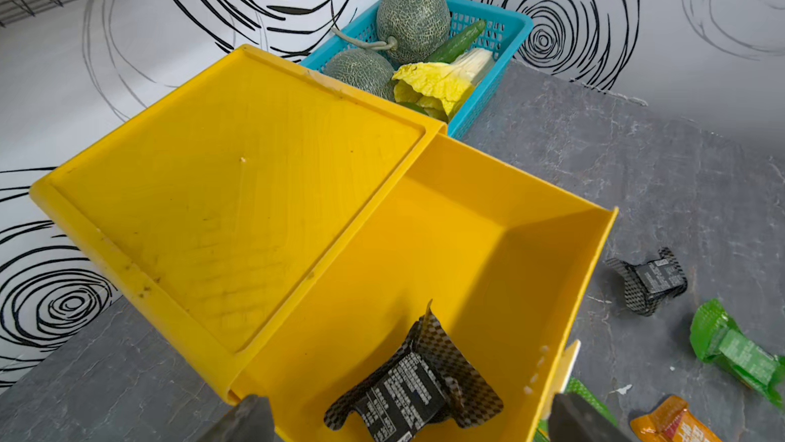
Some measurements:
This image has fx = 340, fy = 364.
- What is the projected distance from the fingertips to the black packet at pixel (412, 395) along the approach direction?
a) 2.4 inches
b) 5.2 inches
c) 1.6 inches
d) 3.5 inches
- a) 2.4 inches
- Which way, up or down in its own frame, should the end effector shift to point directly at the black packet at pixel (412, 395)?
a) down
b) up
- a) down
